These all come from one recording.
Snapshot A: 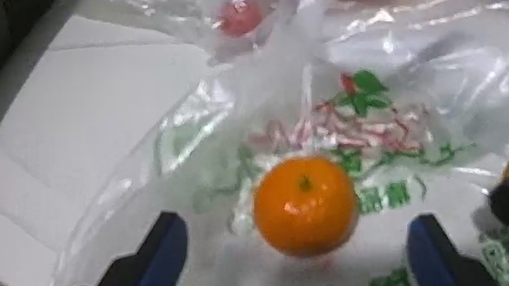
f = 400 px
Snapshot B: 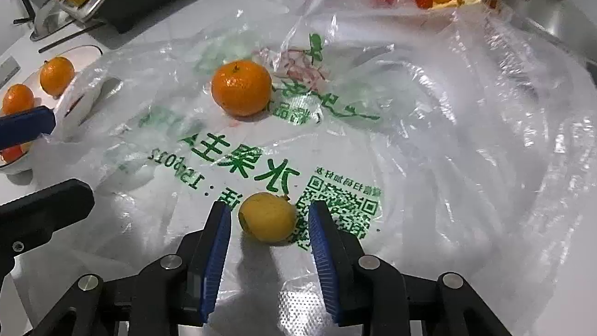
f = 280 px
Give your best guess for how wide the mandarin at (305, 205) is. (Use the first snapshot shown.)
The mandarin at (305, 205): about 40 millimetres.
